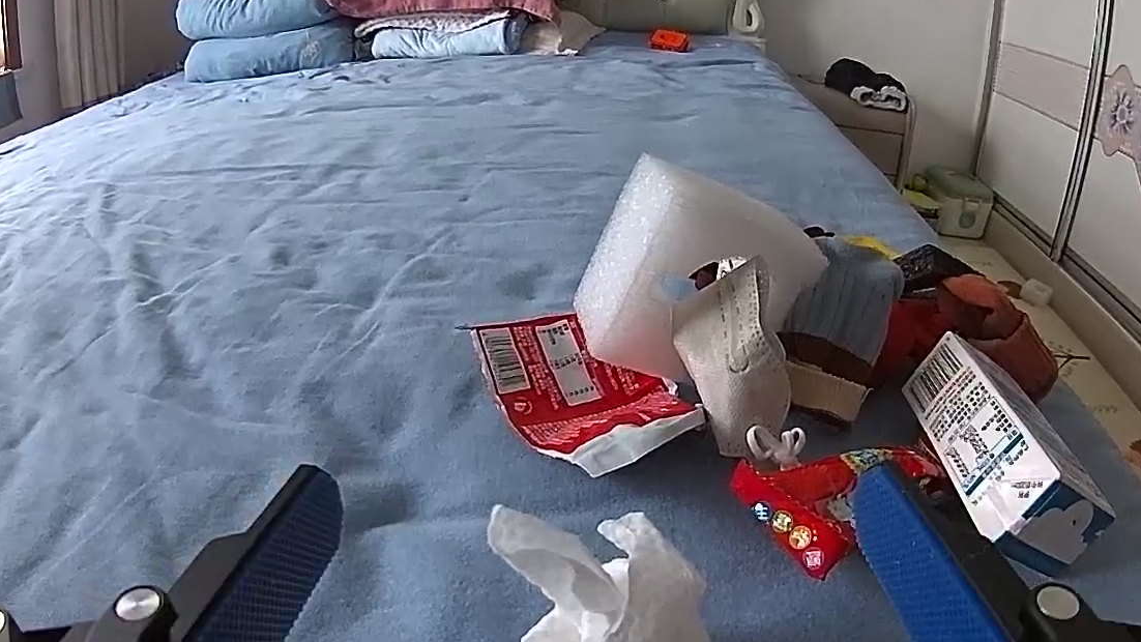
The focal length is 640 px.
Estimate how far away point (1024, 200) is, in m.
1.706
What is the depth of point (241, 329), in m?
0.348
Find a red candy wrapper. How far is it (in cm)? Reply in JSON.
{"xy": [803, 506], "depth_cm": 19.8}
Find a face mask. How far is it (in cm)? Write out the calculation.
Location: (736, 367)
Edges: (686, 368), (782, 349)
Size in the image = sqrt((782 - 686)**2 + (368 - 349)**2) = 98 px
Real size ~ 4.0 cm
Distance = focal length * real size / size in the image = 640 * 4.0 / 98 = 26.1 cm
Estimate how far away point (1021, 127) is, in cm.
170.8
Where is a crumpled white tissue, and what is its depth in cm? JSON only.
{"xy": [612, 625], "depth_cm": 13.2}
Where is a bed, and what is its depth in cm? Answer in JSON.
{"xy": [130, 273], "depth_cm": 41.6}
